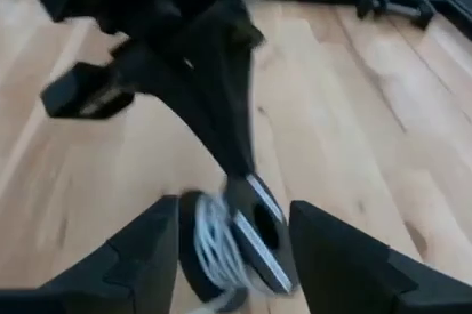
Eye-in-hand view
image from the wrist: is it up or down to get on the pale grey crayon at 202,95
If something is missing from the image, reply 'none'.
none
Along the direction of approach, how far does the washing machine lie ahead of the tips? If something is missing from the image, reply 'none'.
none
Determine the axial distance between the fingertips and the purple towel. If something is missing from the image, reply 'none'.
none
